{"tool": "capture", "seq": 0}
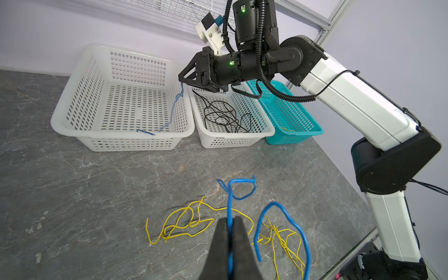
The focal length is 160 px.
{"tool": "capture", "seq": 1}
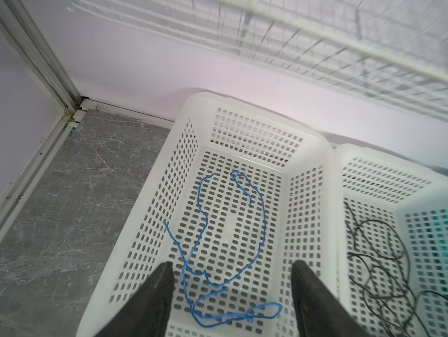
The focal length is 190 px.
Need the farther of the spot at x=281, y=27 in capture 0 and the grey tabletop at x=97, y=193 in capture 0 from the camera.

The spot at x=281, y=27 in capture 0 is further.

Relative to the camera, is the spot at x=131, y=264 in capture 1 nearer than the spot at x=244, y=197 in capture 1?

Yep.

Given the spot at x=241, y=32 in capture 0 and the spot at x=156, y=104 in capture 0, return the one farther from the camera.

The more distant is the spot at x=156, y=104 in capture 0.

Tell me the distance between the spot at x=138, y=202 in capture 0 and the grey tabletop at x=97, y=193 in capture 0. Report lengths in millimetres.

Approximately 82 mm.

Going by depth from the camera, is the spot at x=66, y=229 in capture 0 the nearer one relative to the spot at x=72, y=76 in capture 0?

Yep.

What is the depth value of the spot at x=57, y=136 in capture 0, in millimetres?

Depth: 369 mm.

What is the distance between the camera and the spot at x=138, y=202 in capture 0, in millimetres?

Maybe 347 mm.

